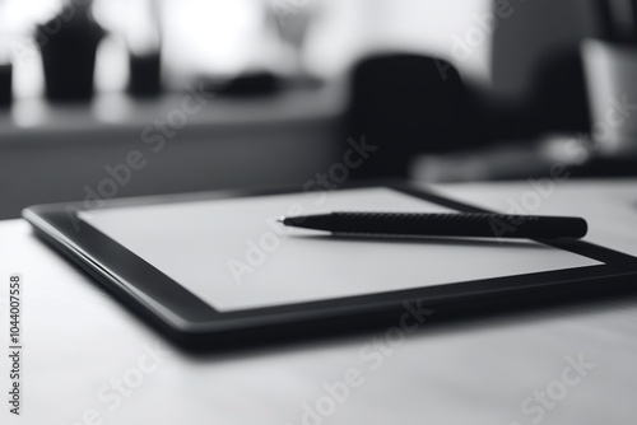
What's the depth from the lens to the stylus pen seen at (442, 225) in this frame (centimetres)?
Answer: 60.0
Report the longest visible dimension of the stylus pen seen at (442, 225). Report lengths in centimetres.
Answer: 14.1
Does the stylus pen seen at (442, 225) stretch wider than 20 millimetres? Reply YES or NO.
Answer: NO.
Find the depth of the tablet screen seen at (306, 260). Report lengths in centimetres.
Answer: 57.5
